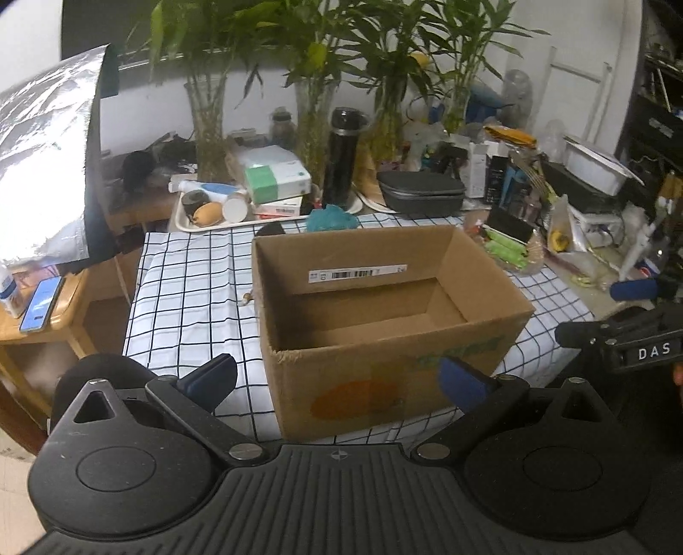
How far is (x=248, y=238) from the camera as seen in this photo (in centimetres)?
61.4

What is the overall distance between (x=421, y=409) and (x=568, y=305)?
46.5 cm

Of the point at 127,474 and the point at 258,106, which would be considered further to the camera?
the point at 258,106

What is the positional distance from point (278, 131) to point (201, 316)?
0.824 meters

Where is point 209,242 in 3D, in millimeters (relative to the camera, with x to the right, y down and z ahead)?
(-257, -83, 592)

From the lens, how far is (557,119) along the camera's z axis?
81.0 centimetres

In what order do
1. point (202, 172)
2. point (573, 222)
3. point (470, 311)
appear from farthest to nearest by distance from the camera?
point (202, 172), point (573, 222), point (470, 311)

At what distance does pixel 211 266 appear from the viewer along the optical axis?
54.2 centimetres

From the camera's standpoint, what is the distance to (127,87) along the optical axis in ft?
2.752

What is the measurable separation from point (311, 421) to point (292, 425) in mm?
19

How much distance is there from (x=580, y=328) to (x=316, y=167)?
72.3 cm

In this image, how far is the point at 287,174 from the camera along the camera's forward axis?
25.75 inches

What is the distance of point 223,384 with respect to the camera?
0.117 m

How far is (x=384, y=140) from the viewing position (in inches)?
31.62

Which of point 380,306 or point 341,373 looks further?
point 380,306

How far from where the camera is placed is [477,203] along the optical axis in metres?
0.847

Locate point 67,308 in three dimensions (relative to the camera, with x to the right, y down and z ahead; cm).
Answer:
(-52.5, 4.5, 44.6)

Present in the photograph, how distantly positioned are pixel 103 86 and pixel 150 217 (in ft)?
1.513

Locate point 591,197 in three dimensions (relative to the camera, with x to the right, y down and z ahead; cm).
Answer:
(68.6, -23.5, 63.2)

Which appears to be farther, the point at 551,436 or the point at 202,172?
the point at 202,172

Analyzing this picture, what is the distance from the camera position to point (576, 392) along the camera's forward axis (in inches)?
3.00

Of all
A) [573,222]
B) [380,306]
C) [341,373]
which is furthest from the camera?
[573,222]

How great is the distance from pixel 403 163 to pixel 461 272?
2.265 feet
